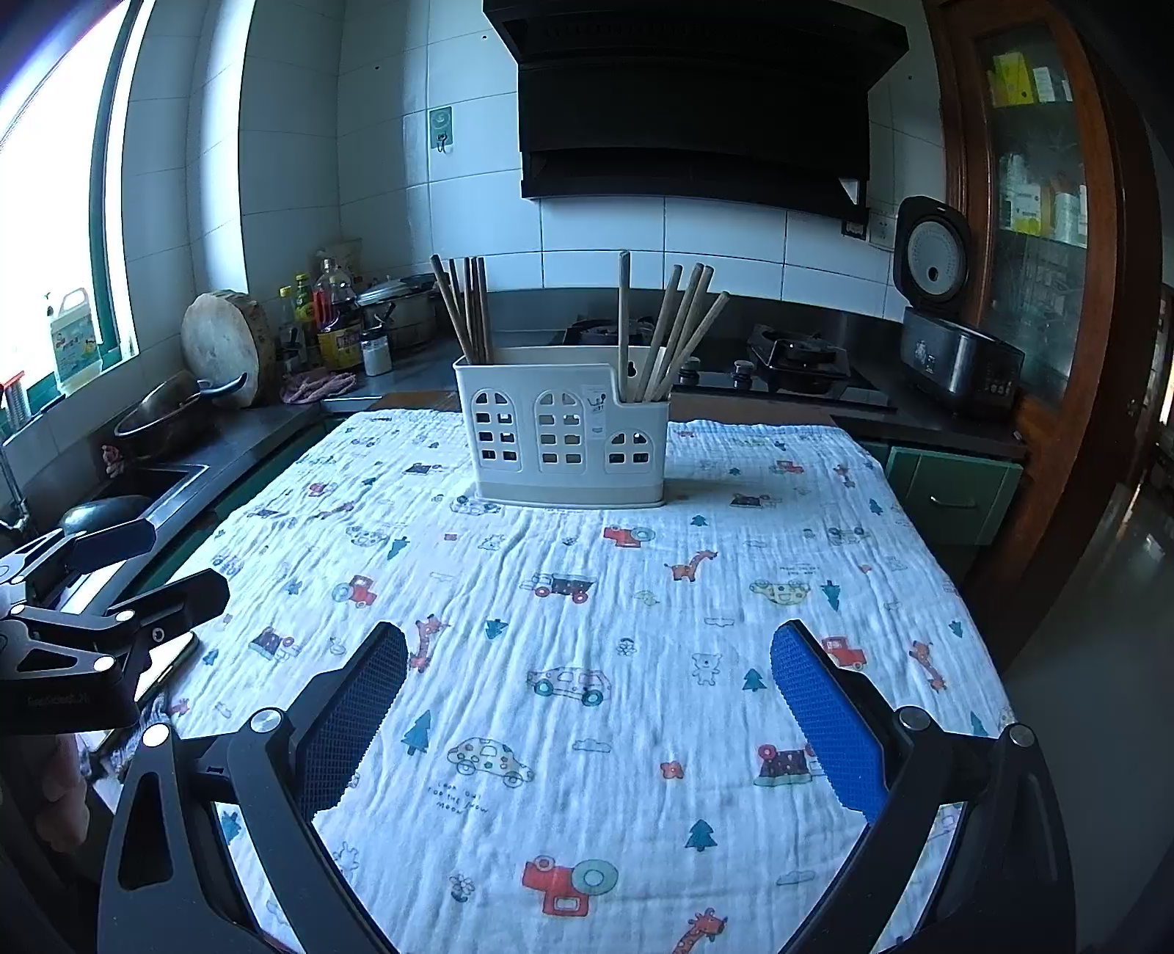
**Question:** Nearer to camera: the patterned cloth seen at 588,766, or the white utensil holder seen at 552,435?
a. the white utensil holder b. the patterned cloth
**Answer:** b.

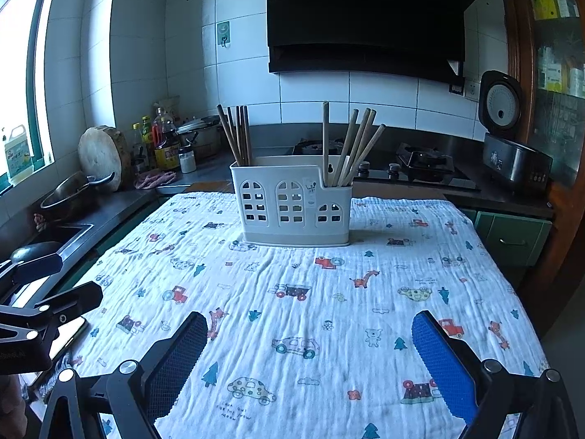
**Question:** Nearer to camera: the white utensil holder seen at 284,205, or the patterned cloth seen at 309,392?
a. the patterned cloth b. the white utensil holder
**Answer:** a.

